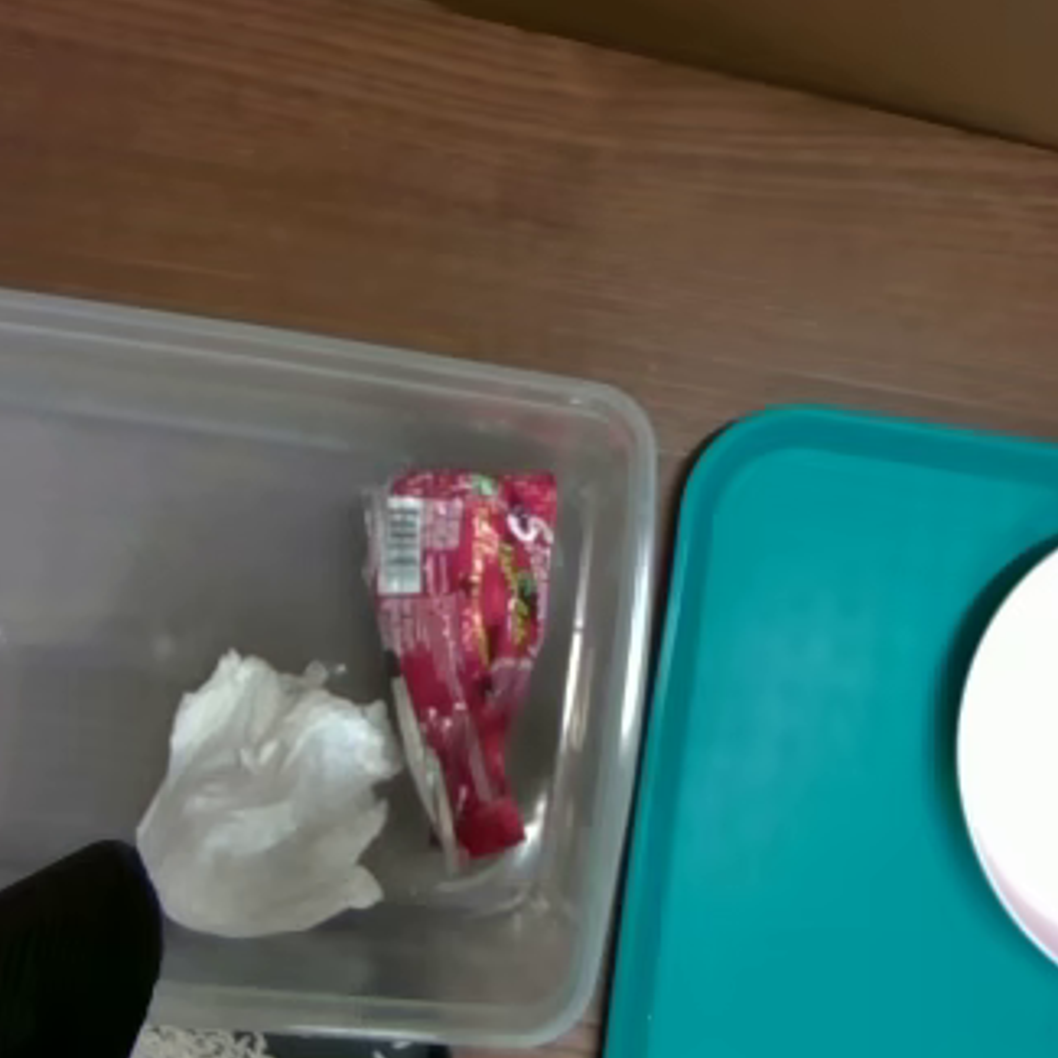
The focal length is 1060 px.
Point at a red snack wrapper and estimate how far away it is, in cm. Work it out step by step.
Position in the image: (460, 525)
Endpoints: (462, 473), (462, 861)
Size in the image = 861 - 473 = 388 px
Real size ≈ 13.1 cm
Distance from the camera = focal length × real size / size in the image = 1060 × 13.1 / 388 = 35.8 cm
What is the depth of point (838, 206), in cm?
44.3
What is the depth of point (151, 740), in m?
0.377
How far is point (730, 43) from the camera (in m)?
0.423
